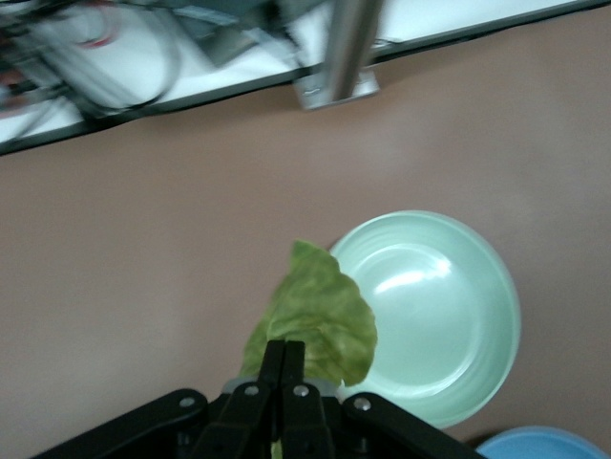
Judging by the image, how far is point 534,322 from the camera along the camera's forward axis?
37.6cm

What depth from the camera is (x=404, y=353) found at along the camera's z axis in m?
0.35

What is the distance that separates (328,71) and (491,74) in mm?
213

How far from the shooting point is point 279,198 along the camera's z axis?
0.39 metres

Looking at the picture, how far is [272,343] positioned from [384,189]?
0.28m

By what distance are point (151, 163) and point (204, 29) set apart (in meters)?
0.15

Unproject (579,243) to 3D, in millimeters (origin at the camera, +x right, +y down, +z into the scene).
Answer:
(297, 11, 401)

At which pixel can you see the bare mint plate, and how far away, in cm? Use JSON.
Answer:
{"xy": [439, 306], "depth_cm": 36.7}

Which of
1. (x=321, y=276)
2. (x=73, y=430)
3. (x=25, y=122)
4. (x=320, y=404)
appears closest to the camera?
(x=320, y=404)

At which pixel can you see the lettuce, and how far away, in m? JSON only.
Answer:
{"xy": [319, 320], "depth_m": 0.160}

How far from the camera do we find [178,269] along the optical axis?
36.1 centimetres

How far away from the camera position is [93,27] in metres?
0.41

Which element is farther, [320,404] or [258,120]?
[258,120]

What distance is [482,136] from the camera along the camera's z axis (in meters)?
0.42

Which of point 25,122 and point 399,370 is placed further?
point 25,122

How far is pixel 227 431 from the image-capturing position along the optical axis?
0.09 meters

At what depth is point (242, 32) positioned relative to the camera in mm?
408

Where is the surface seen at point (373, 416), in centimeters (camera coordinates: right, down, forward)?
(1.8, 5.2, 10.4)

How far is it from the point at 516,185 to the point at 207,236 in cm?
34.0
